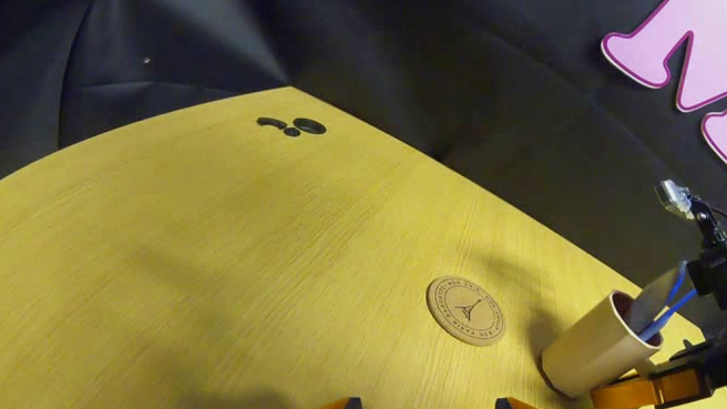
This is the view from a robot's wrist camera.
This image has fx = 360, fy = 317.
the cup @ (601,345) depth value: 22 cm
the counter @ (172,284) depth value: 23 cm
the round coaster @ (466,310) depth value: 31 cm
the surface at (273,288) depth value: 26 cm
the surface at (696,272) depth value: 21 cm
